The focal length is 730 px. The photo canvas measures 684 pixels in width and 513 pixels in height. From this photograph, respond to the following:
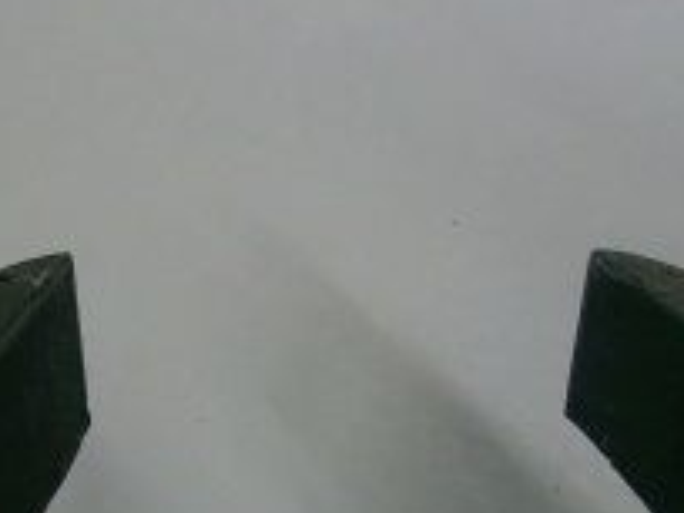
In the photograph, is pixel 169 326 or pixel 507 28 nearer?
pixel 169 326

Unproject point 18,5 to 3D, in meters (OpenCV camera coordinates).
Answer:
(-0.097, -0.075, 0.215)

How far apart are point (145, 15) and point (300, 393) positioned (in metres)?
0.123

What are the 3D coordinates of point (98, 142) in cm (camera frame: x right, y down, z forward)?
(-6.1, -2.9, 18.2)

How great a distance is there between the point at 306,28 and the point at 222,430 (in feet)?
0.355

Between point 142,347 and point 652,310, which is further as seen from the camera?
point 142,347

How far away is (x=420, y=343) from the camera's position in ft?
0.467

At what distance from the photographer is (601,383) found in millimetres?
98

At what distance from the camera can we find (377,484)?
0.128 meters

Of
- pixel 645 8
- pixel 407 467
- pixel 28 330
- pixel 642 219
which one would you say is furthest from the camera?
pixel 645 8

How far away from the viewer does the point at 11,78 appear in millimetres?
198

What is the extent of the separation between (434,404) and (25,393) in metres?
0.078

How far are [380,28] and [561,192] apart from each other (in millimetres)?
65

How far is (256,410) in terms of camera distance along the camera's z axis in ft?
0.456

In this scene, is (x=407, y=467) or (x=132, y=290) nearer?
(x=407, y=467)

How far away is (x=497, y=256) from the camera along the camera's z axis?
0.493 feet

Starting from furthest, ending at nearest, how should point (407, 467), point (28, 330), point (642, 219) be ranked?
point (642, 219), point (407, 467), point (28, 330)

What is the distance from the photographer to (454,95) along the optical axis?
174mm

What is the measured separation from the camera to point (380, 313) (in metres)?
0.147

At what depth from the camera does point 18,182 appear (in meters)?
0.178

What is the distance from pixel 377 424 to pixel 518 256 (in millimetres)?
45

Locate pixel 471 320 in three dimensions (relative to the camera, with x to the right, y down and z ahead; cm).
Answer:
(2.5, 1.3, 14.3)
